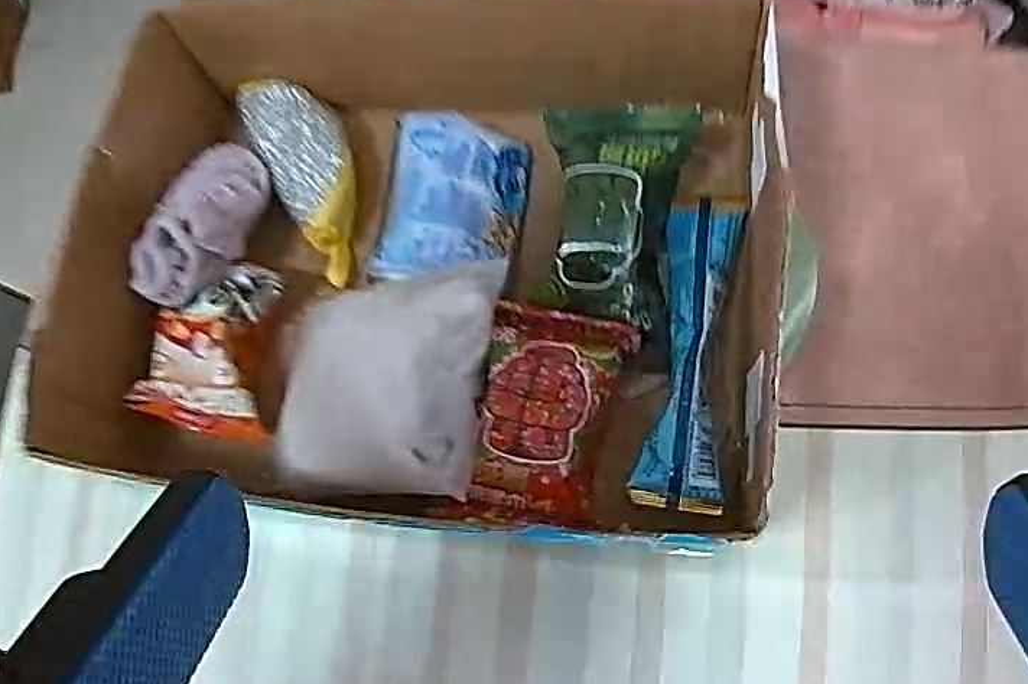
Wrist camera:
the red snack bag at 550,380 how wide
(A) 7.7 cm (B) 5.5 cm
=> B
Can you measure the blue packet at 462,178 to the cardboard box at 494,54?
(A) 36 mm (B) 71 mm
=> B
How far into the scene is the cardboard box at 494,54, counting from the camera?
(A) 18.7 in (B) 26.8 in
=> A
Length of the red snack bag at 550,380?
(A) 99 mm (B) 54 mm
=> A
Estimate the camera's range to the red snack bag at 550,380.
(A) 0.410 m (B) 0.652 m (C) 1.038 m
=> A
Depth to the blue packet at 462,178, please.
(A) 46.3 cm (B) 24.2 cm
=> A
